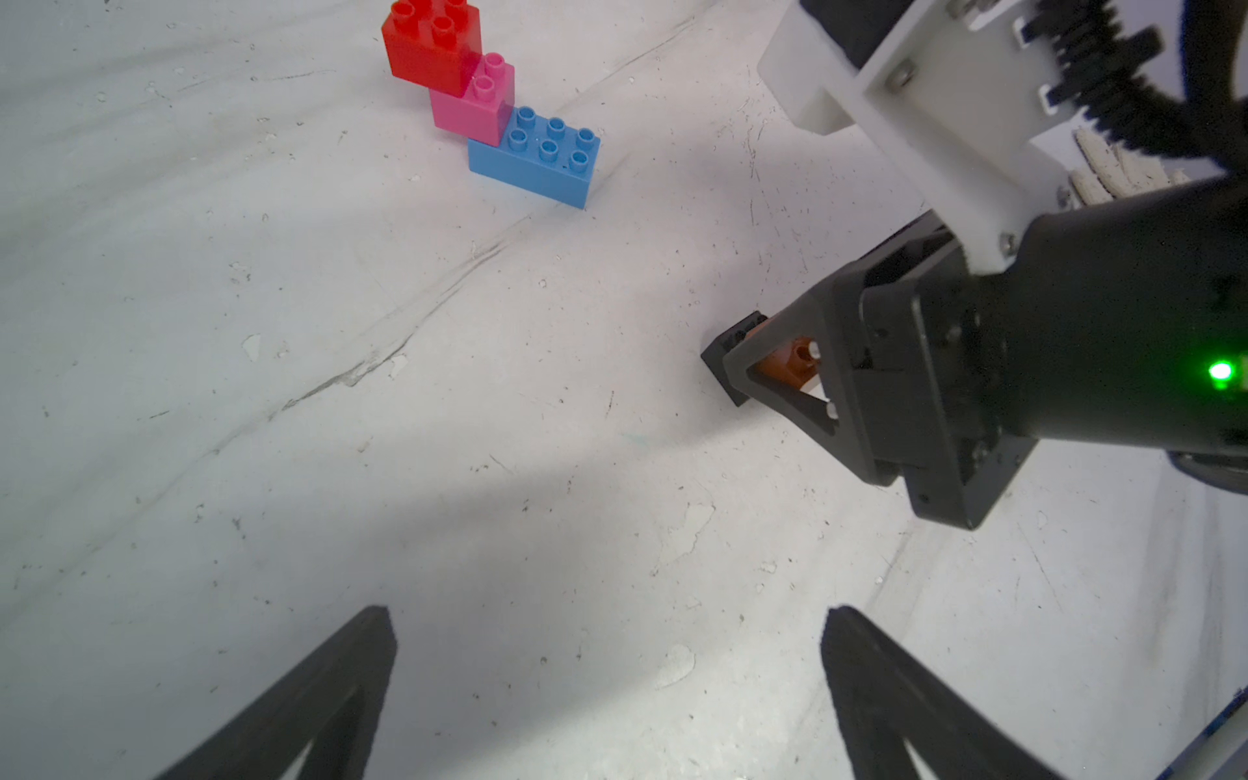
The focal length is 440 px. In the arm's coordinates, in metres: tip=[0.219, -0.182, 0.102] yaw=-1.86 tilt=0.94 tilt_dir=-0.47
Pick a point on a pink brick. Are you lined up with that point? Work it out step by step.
Pink brick: at (474, 115)
Going straight down, the gripper lands at: (562, 622)
Gap right in the picture ≈ -0.056 m
Gap up in the picture ≈ 0.199 m
Picture right, in the arm's axes = (cos(yaw), sin(yaw)) = (cos(-1.86), sin(-1.86)) = (-0.285, -0.958)
Picture up, in the arm's axes = (-sin(yaw), cos(yaw)) = (0.958, -0.285)
Move = gap right * picture right + gap up * picture up = -0.056 * (-0.285, -0.958) + 0.199 * (0.958, -0.285) = (0.207, -0.003) m
New position = tip + move = (0.219, -0.182) + (0.207, -0.003) = (0.426, -0.185) m
Length of the move = sqrt(0.207^2 + (-0.003)^2) = 0.207 m
Lined up (within 0.02 m)? 0.207 >= 0.02, so no
